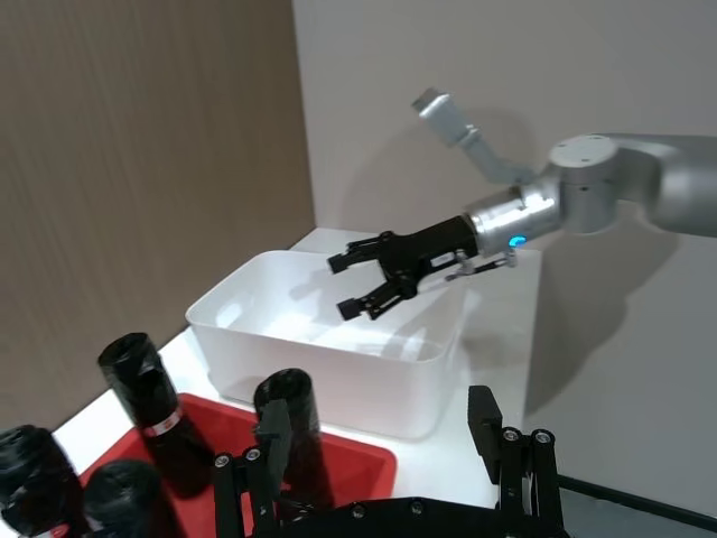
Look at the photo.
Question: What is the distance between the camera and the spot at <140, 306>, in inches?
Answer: 23.4 inches.

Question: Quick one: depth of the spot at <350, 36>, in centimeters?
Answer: 81.1 centimeters.

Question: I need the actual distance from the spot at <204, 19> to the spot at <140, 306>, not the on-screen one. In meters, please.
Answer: 0.418 meters.

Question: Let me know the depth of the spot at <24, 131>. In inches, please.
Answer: 17.2 inches.

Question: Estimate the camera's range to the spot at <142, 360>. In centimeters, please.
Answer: 35.1 centimeters.

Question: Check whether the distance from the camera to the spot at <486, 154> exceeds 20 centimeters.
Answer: Yes.

